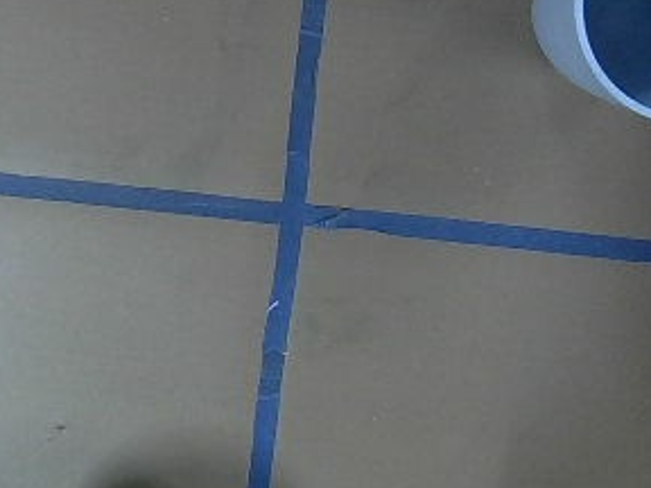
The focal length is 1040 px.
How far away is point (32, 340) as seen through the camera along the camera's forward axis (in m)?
0.460

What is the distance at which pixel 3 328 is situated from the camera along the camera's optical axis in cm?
45.8

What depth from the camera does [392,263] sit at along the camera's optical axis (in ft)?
1.515

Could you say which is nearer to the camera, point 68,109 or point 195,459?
point 68,109

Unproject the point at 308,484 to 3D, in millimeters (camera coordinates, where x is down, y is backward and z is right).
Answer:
(111, -480, -8)

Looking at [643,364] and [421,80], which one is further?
[643,364]

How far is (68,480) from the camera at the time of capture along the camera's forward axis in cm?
47.3

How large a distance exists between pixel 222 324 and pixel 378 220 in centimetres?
8.3

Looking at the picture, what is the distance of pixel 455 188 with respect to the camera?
457 mm

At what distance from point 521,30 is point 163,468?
0.817ft

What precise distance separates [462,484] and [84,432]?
6.88 inches

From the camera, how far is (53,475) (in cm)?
47.2

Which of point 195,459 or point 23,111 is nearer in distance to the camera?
point 23,111

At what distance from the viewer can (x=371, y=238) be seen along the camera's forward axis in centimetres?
45.9

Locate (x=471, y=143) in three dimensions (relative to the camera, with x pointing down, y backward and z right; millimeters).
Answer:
(-43, -454, 62)

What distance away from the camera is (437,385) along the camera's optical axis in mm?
474

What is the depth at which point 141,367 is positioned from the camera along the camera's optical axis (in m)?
0.465

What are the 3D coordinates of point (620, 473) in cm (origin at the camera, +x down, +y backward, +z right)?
(10.5, -48.6, 13.4)

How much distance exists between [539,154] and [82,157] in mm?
196

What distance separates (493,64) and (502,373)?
137mm

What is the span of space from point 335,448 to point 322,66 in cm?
17.2
